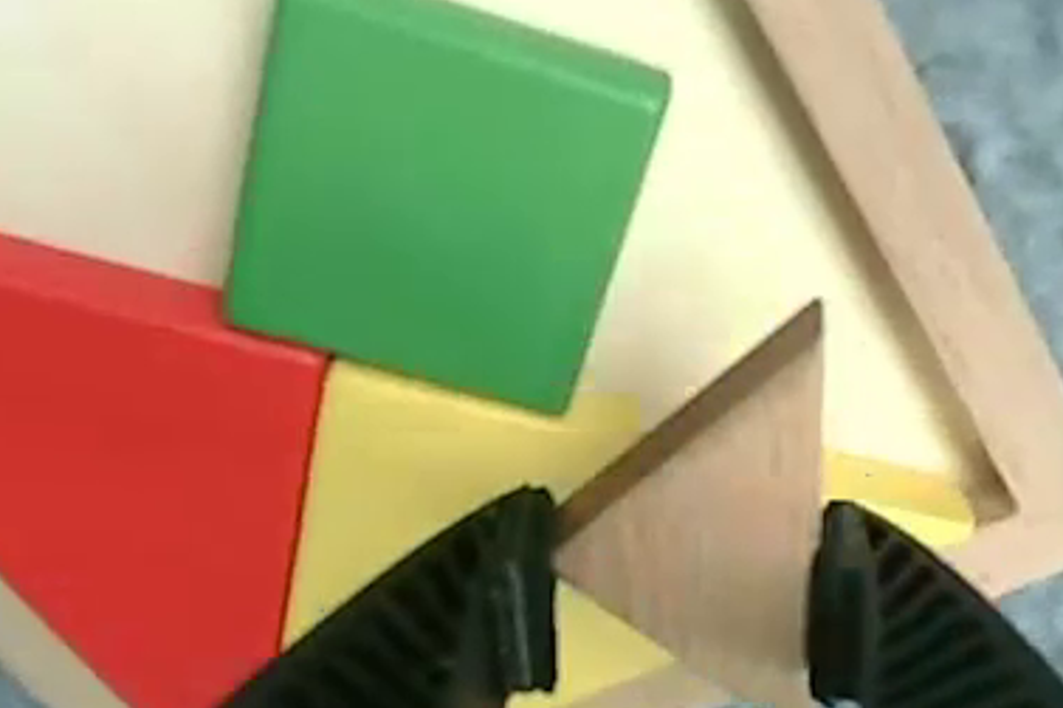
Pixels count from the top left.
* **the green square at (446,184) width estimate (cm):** 3.5
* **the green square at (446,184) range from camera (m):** 0.117
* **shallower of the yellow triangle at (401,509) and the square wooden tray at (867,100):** square wooden tray
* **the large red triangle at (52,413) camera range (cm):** 12.9
